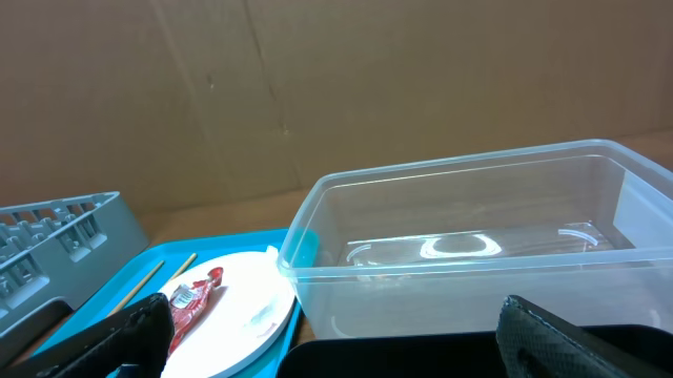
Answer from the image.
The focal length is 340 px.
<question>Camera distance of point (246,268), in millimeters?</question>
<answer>approximately 417 millimeters</answer>
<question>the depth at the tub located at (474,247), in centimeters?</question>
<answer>approximately 38.4 centimeters</answer>
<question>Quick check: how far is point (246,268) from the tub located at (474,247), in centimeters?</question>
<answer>approximately 27.0 centimeters</answer>
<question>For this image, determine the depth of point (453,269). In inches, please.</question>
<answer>approximately 9.1 inches</answer>
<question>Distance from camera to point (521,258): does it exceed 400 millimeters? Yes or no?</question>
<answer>no</answer>
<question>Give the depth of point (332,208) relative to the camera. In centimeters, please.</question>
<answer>approximately 41.2 centimeters</answer>
